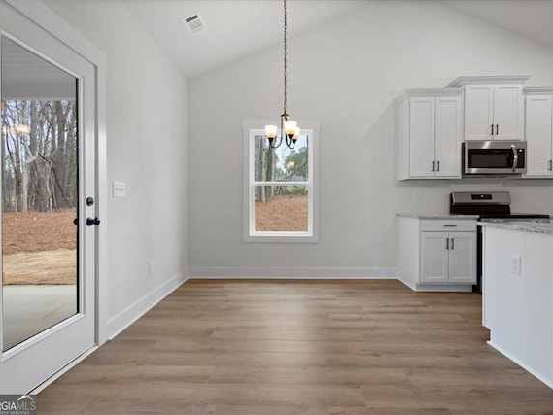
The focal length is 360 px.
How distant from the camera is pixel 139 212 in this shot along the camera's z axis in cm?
343

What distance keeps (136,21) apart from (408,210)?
3898 millimetres

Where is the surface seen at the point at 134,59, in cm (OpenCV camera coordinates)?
(-128, -133, 332)

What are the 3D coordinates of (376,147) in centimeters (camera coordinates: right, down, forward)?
(138, -83, 499)

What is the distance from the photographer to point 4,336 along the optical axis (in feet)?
6.00

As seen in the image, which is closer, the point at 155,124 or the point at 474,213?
the point at 155,124

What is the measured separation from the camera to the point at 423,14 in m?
4.96

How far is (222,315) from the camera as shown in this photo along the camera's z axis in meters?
3.38

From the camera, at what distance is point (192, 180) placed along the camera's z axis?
5.10 m

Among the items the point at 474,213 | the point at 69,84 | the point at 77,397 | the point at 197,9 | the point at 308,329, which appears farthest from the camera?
the point at 474,213

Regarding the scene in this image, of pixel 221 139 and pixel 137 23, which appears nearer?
pixel 137 23

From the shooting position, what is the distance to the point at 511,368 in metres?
2.26

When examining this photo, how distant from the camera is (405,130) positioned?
4.66m

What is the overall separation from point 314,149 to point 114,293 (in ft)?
10.3

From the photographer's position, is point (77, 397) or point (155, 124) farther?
point (155, 124)

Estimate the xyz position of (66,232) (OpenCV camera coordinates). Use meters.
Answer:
(-1.33, 0.16, 2.35)

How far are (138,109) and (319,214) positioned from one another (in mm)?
2676

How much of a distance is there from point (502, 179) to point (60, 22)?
201 inches

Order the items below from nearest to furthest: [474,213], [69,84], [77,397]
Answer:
[77,397]
[69,84]
[474,213]

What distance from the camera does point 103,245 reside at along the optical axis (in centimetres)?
268

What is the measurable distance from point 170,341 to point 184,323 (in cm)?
43

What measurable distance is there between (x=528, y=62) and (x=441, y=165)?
2049 mm

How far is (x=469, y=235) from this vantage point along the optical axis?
169 inches
